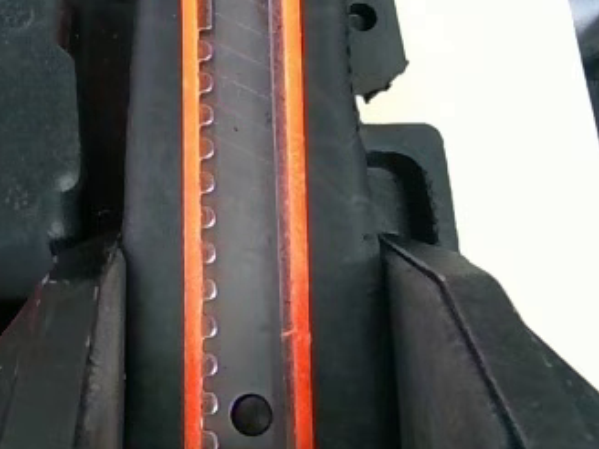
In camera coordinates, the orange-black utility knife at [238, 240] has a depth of 0.090 m.
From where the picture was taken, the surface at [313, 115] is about 0.091 m away.
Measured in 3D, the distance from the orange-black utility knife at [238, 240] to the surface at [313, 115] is 0.018 m.
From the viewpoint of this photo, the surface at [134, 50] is 0.092 m away.
